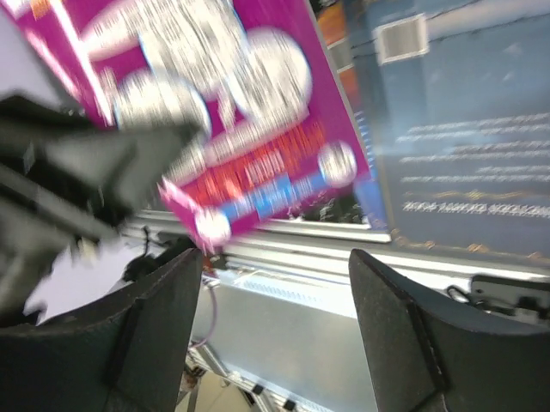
How far away from the viewer does the purple cover at column 215, row 112 sit? Answer: 18.0 cm.
What depth does the camera see the surface at column 422, row 227 at? Answer: 28.0 cm.
How far does the camera sit from the surface at column 142, row 73? Answer: 17.0 cm.
